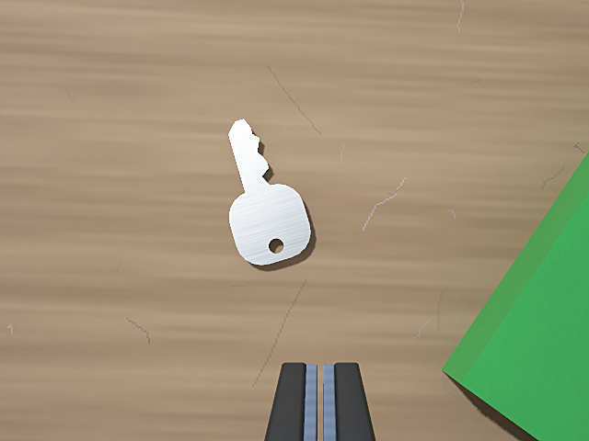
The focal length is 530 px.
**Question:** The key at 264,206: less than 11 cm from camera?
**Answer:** no

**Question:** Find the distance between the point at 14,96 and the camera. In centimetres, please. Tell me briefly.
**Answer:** Maybe 15 cm.

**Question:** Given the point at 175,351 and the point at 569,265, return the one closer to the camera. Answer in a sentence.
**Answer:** I'd say the point at 569,265.

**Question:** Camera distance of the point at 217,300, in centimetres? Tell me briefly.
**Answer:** 14 cm, roughly.

